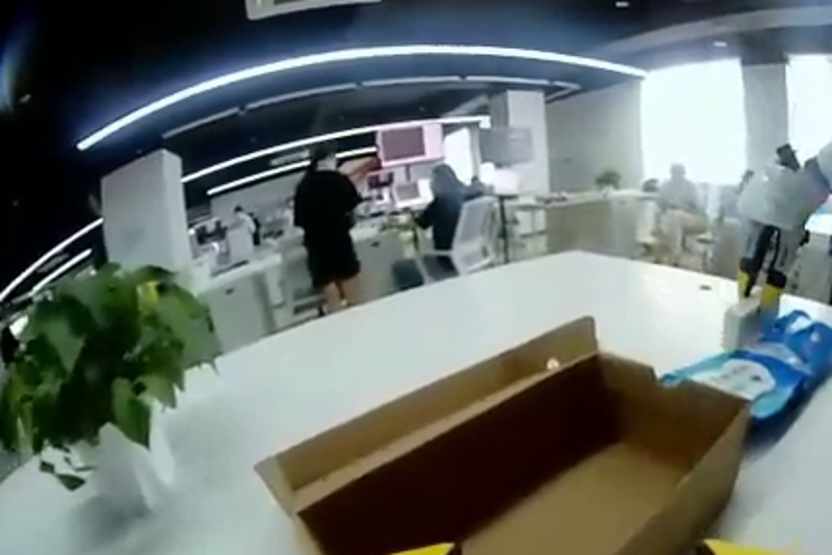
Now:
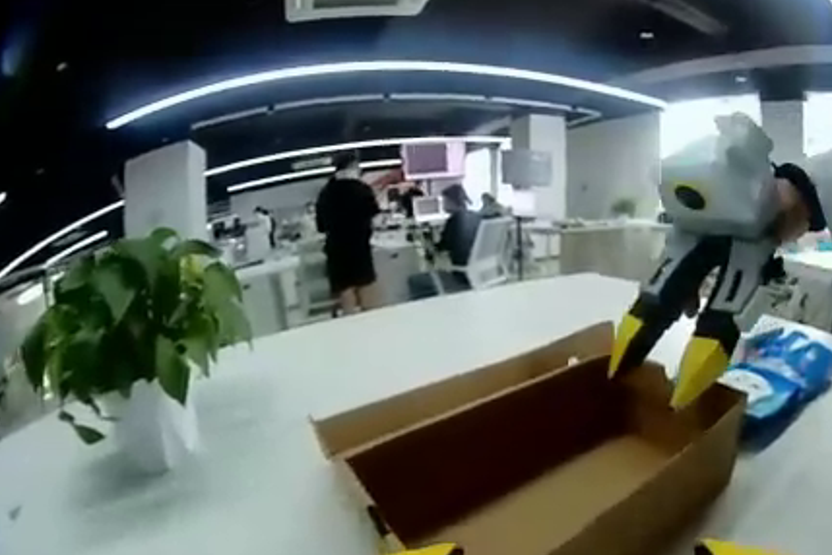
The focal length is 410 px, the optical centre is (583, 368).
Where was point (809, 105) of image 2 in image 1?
[792, 68]
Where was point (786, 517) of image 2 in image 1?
[797, 530]
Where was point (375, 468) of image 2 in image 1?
[340, 514]
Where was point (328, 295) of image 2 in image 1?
[312, 292]
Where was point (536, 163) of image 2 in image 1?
[516, 140]
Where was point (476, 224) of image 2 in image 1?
[458, 205]
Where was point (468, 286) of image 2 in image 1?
[453, 271]
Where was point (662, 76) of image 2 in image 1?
[640, 45]
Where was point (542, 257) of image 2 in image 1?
[527, 233]
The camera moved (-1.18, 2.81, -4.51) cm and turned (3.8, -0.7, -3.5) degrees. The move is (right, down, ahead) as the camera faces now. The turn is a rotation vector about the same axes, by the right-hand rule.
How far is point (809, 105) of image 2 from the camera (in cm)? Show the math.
In image 1: (792, 68)
Lens distortion: too large to triangulate
Estimated depth ≈ 358.8 cm
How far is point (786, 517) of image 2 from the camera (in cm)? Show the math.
In image 1: (797, 530)
Lens distortion: too large to triangulate
Estimated depth ≈ 30.8 cm
